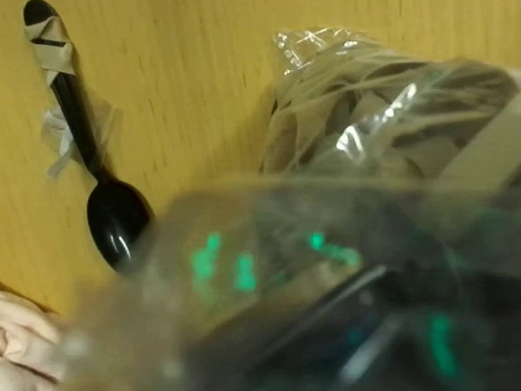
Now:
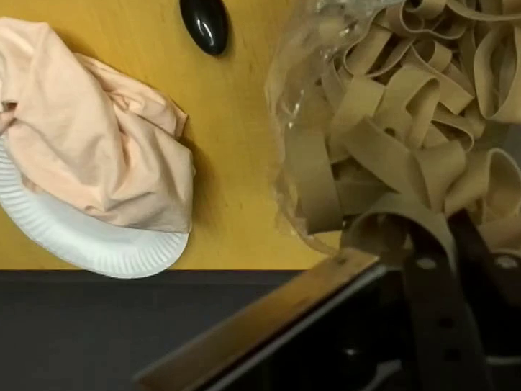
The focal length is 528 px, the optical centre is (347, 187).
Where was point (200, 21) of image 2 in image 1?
[114, 236]
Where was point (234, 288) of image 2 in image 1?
out of view
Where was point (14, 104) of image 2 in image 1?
out of view
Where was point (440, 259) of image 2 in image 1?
moved
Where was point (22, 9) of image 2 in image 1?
out of view
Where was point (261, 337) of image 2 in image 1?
on the gripper
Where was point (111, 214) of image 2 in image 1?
out of view
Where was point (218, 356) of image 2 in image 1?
on the gripper
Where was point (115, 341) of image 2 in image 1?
out of view
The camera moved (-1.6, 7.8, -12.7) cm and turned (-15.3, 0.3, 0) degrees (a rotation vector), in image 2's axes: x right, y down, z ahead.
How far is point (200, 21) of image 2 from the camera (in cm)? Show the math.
Same point in image 1: (114, 236)
Lens distortion: small
Without the rotation = (114, 236) rotated by (15.3, -0.3, 0) degrees = (108, 94)
Shift in x = 108 - 200 = -92 px
Pixels from centre = 108 - 347 = -239 px
Depth = (focal length * move right - pixels from centre * move ahead) / shift = (528 * (-1.6) - (-239) * (-12.7)) / (-92) = (-844.8 - 3035.3) / (-92) = -3880.1 / (-92) = 42.2 cm
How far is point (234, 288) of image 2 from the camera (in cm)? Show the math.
Same point in image 1: out of view, so can't triangulate
Depth ~ 62.4 cm
